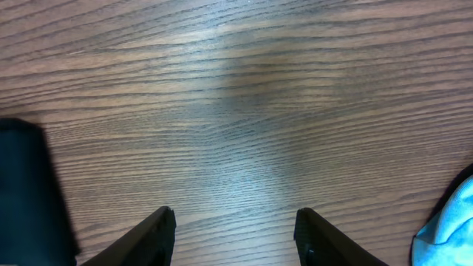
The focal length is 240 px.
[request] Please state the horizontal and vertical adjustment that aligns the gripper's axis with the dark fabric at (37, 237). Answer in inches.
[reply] 7.3 in left; 4.4 in down
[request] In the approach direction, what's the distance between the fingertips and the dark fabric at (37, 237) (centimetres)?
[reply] 8.9 cm
